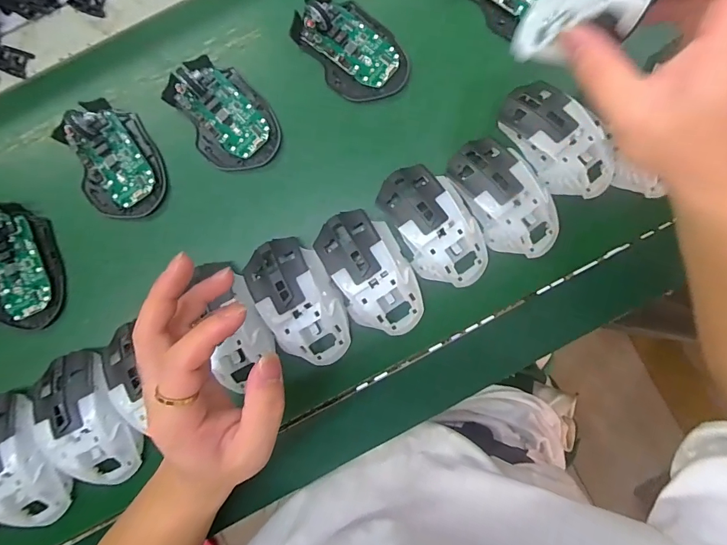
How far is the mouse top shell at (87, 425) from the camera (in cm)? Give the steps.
Opposite edges: (53, 361), (116, 485)
True size: about 11.8 cm
Size in the image = sqrt((116 - 53)^2 + (485 - 361)^2) = 139 px
Focal length: about 410 px
Distance = focal length * true size / size in the image = 410 * 11.8 / 139 = 34.8 cm
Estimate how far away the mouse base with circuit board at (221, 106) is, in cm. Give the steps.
Opposite edges: (186, 61), (262, 167)
True size: about 12.0 cm
Size in the image = sqrt((262 - 186)^2 + (167 - 61)^2) = 130 px
Distance = focal length * true size / size in the image = 410 * 12.0 / 130 = 37.8 cm
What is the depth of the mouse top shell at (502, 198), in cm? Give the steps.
Opposite edges: (472, 140), (540, 257)
True size: about 11.8 cm
Size in the image = sqrt((540 - 472)^2 + (257 - 140)^2) = 135 px
Distance = focal length * true size / size in the image = 410 * 11.8 / 135 = 35.8 cm
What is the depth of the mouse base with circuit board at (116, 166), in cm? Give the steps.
Opposite edges: (80, 102), (146, 217)
True size: about 12.2 cm
Size in the image = sqrt((146 - 80)^2 + (217 - 102)^2) = 133 px
Distance = focal length * true size / size in the image = 410 * 12.2 / 133 = 37.6 cm
